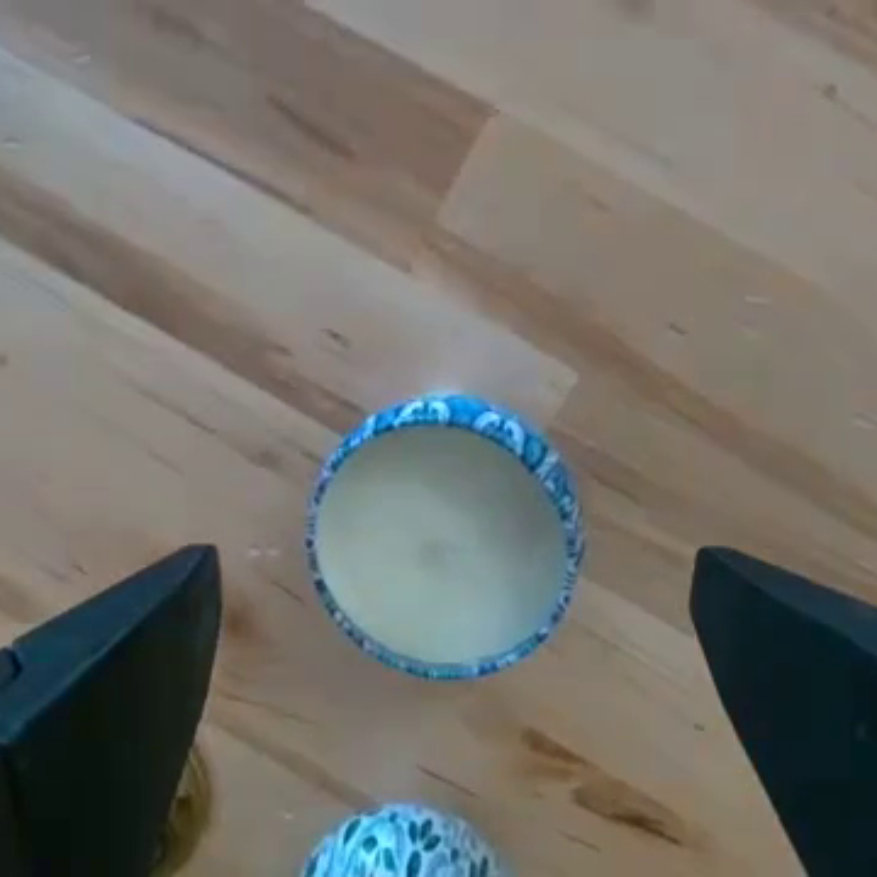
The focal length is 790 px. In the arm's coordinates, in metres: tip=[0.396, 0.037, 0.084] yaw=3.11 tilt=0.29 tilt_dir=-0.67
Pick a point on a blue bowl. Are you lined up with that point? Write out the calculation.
Blue bowl: pixel (434, 412)
Where the gripper would land: (515, 474)
Gap right in the picture ~ -0.017 m
Gap up in the picture ~ 0.012 m
Picture right, in the arm's axes = (cos(yaw), sin(yaw)) = (cos(3.11), sin(3.11)) = (-1.000, 0.032)
Picture up, in the arm's axes = (-sin(yaw), cos(yaw)) = (-0.032, -1.000)
Move = gap right * picture right + gap up * picture up = -0.017 * (-1.000, 0.032) + 0.012 * (-0.032, -1.000) = (0.017, -0.013) m
Goal = tip + move = (0.396, 0.037) + (0.017, -0.013) = (0.413, 0.024) m
Length of the move = sqrt(0.017**2 + (-0.013)**2) = 0.021 m
Lined up (within 0.02 m)? 0.021 >= 0.02, so no
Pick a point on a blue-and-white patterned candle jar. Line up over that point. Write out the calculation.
Blue-and-white patterned candle jar: pixel (444, 515)
Where the gripper would land: (515, 474)
Gap right in the picture ~ -0.016 m
Gap up in the picture ~ -0.010 m
Picture right, in the arm's axes = (cos(yaw), sin(yaw)) = (cos(3.11), sin(3.11)) = (-1.000, 0.032)
Picture up, in the arm's axes = (-sin(yaw), cos(yaw)) = (-0.032, -1.000)
Move = gap right * picture right + gap up * picture up = -0.016 * (-1.000, 0.032) + (-0.010) * (-0.032, -1.000) = (0.016, 0.009) m
Goal = tip + move = (0.396, 0.037) + (0.016, 0.009) = (0.412, 0.046) m
Length of the move = sqrt(0.016**2 + 0.009**2) = 0.018 m
Already lined up (within 0.02 m)? 0.018 < 0.02, so yes
